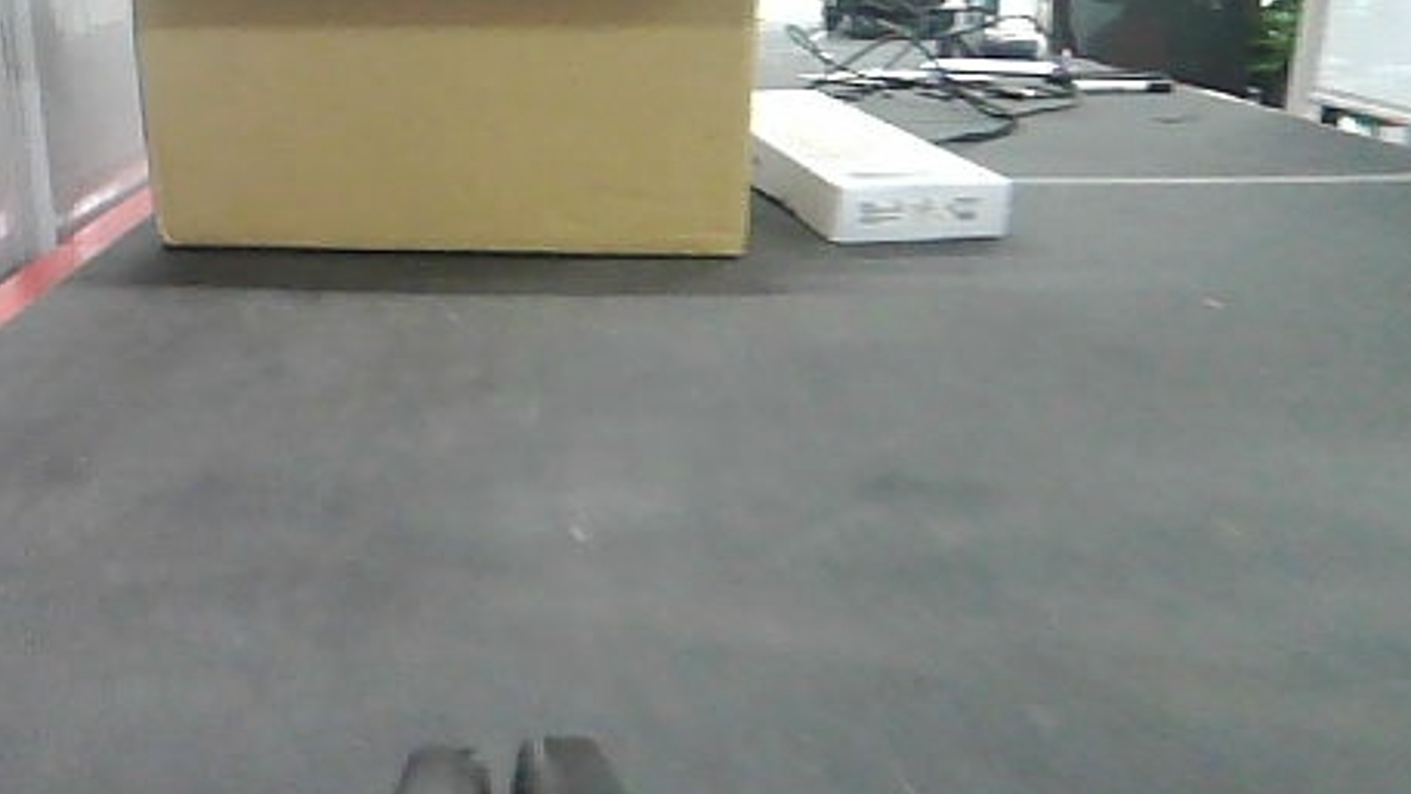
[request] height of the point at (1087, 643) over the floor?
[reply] 0.000 m.
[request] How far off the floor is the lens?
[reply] 0.256 m.
